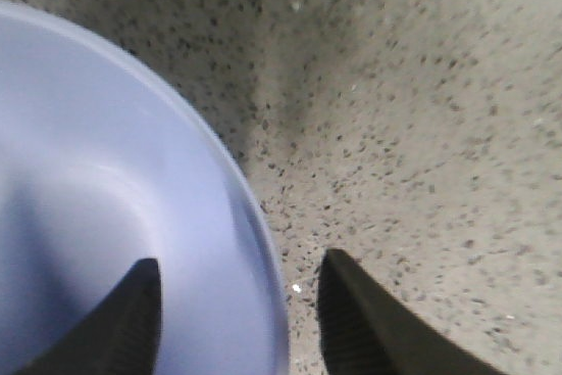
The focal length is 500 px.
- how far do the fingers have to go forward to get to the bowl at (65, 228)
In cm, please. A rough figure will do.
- 6 cm
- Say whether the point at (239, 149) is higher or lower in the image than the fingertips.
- higher
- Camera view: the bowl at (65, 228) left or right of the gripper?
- left
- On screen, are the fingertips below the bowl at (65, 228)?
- yes
